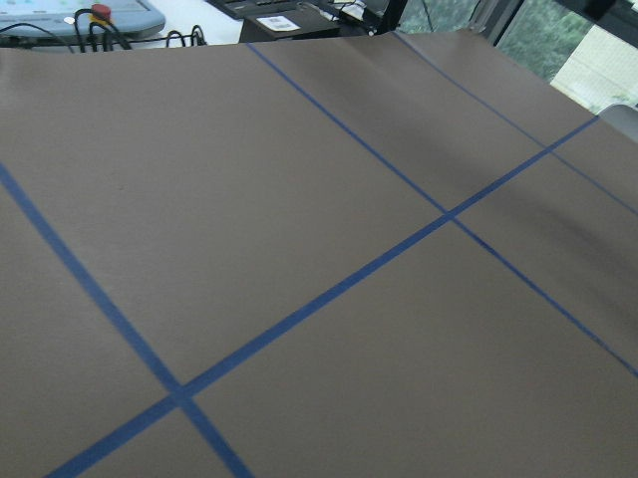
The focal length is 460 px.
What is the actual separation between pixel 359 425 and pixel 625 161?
2.983 feet

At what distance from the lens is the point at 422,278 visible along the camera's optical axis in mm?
475

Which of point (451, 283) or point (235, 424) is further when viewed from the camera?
point (451, 283)

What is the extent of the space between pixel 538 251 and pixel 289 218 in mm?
338

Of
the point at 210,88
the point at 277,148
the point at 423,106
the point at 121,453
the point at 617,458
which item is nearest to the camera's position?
the point at 121,453

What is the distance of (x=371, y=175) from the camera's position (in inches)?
22.52

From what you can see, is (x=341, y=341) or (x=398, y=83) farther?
(x=398, y=83)

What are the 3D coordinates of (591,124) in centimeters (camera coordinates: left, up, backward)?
(-61.5, 26.2, -104.1)

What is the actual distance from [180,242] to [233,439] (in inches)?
6.70

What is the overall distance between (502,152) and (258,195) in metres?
0.476

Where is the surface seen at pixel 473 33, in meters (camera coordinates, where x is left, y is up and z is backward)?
(-0.403, 0.544, -1.210)

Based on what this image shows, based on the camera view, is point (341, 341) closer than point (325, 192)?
Yes

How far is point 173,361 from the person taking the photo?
1.053 ft

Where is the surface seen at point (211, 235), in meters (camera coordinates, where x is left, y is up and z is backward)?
(0.095, 0.005, -0.412)

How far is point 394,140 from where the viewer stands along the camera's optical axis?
654 millimetres

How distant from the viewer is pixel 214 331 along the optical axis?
0.348 m

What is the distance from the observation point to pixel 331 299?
41.1cm

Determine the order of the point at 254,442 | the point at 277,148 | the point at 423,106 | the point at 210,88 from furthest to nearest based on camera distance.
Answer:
the point at 423,106 > the point at 210,88 > the point at 277,148 > the point at 254,442

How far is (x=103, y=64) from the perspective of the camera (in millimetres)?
528

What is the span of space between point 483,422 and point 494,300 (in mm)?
152

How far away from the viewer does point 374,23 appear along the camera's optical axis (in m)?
1.180

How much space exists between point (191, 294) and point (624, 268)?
59.5 cm

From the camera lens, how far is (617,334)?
53.1cm
